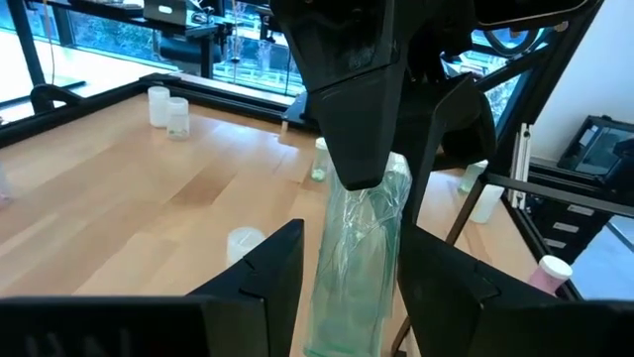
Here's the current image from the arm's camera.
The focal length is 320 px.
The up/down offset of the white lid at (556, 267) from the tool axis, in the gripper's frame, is 13 cm down.
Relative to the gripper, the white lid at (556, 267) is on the right.
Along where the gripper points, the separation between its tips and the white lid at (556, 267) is 17 cm.
